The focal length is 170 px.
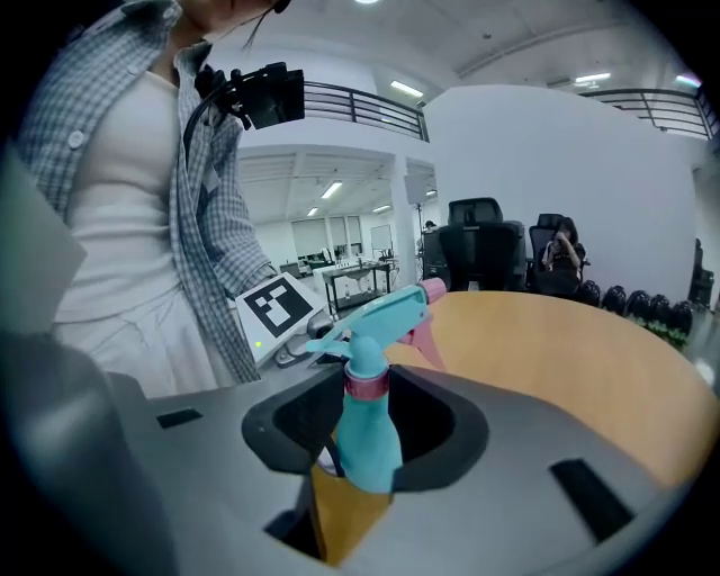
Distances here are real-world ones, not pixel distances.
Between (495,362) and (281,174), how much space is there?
149.92 inches

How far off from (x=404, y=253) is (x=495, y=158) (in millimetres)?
1924

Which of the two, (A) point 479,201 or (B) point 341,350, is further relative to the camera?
(A) point 479,201

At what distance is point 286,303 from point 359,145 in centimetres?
278.2

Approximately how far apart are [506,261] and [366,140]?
251.5 centimetres

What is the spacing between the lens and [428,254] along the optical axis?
8.072ft

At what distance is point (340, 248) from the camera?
4.879 m

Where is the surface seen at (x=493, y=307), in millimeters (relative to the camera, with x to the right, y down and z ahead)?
(399, 78, 455)

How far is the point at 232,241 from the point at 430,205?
13.709ft

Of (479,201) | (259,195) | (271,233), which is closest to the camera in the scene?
(479,201)

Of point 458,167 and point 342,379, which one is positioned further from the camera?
point 458,167

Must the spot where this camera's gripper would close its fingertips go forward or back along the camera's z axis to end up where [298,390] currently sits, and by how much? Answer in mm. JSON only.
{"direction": "back", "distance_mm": 38}

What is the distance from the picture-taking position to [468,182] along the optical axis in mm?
2056

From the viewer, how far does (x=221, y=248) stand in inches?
7.69

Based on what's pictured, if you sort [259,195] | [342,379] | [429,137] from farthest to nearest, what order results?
1. [259,195]
2. [429,137]
3. [342,379]

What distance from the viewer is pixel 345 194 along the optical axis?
14.079 ft

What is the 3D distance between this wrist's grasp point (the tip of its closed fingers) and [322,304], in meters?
0.089

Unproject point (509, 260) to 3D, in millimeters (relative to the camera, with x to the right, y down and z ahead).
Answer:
(840, -131, 815)

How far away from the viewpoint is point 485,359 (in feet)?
0.899

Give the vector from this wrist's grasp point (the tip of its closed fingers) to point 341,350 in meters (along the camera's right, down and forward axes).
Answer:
(-0.008, -0.011, -0.007)

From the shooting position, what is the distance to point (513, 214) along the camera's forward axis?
5.405 ft

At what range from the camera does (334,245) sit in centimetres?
481.3

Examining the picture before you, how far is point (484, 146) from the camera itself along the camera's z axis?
5.440 feet

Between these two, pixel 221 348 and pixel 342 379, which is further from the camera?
pixel 221 348

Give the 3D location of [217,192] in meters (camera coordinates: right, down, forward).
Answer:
(-0.216, -0.132, 0.184)

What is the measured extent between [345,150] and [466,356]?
2.806 meters

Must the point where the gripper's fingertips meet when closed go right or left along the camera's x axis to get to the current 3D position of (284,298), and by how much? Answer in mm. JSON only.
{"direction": "left", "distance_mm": 76}
